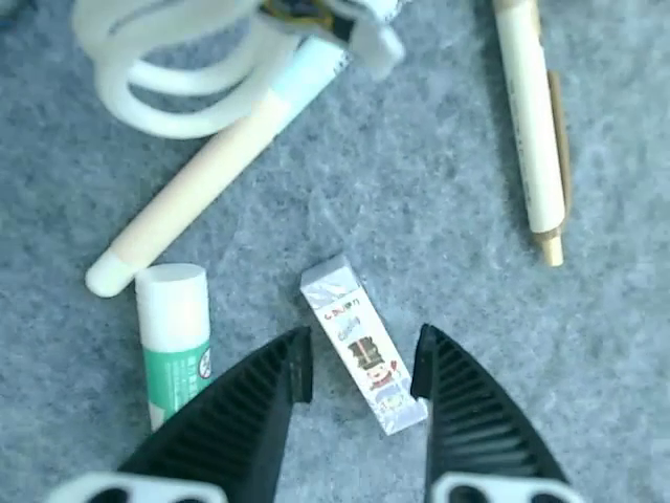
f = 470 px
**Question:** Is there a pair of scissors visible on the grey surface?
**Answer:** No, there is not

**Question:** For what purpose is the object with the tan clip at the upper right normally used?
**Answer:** Writing

**Question:** What would you say the width of the small wrapped eraser at pixel (365, 359) is in mm? Tell me briefly.
**Answer:** About 16 mm, judging by the image.

**Question:** Compute the real length of the small wrapped eraser at pixel (365, 359). (Unit: mm) Tell me briefly.
**Answer:** About 61 mm, I think.

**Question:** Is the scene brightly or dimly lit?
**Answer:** Brightly lit

